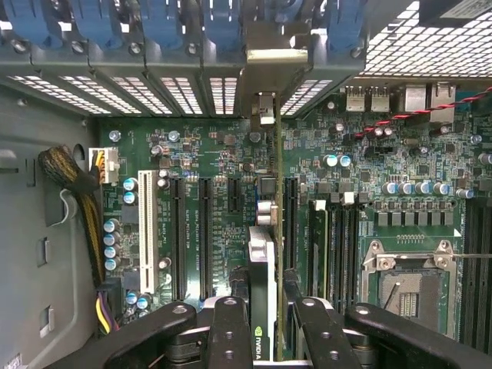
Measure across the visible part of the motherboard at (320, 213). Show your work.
Real span ~ 27.4 cm
Edges: (103, 203), (464, 220)
Span in the image = sqrt((464 - 103)**2 + (220 - 203)**2) = 361 px
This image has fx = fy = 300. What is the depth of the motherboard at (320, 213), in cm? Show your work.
Distance from the camera = focal length * real span / span in the image = 300 * 27.4 / 361 = 22.8 cm
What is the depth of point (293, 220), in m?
0.221
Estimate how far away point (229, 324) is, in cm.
9.1
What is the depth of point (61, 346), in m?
0.177
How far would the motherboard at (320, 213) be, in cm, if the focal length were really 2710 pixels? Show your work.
Distance from the camera = focal length * real span / span in the image = 2710 * 27.4 / 361 = 205.7 cm
